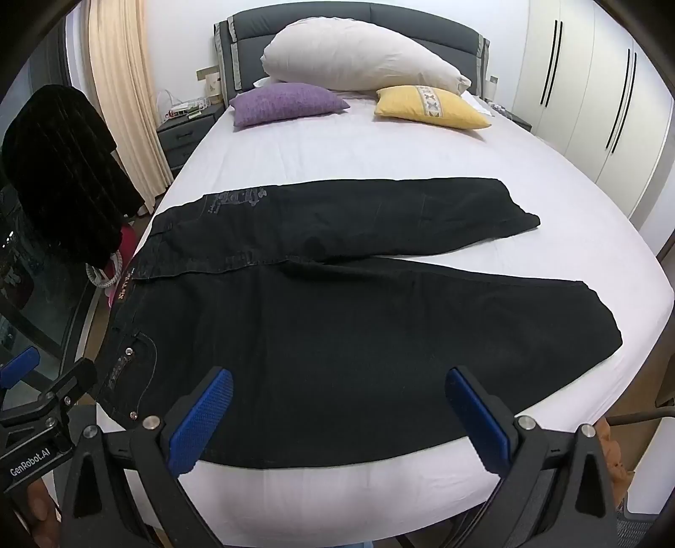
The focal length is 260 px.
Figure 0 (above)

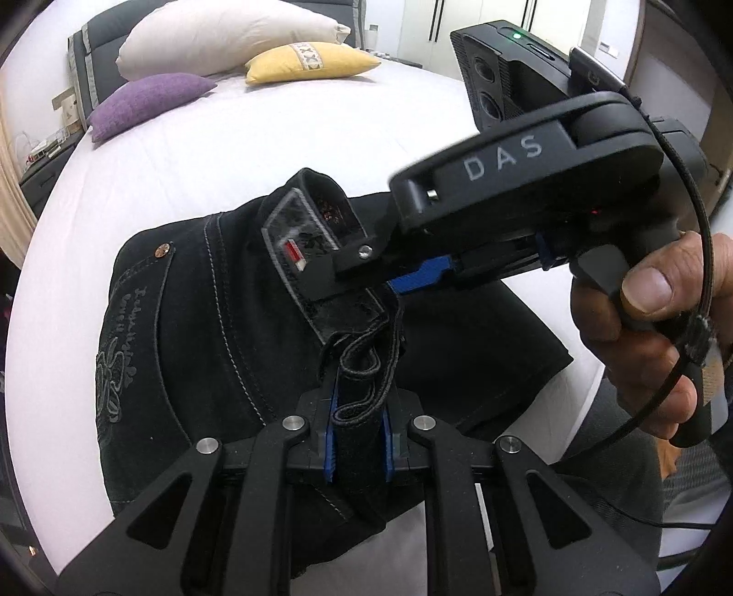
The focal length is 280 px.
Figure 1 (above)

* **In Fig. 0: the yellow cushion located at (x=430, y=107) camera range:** 767 mm
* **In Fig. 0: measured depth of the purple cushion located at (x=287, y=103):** 718 mm
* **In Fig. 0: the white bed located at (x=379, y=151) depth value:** 560 mm
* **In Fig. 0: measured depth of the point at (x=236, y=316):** 270 mm
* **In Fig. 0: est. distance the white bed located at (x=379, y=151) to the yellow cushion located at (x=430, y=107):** 486 mm
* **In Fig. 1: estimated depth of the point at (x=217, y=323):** 175 mm
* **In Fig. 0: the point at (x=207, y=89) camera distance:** 1453 mm
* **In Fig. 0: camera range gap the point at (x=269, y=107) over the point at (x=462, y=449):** 512 mm
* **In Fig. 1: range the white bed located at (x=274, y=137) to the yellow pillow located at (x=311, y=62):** 505 mm
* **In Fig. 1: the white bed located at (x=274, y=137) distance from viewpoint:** 443 mm
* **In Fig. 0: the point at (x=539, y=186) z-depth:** 573 mm
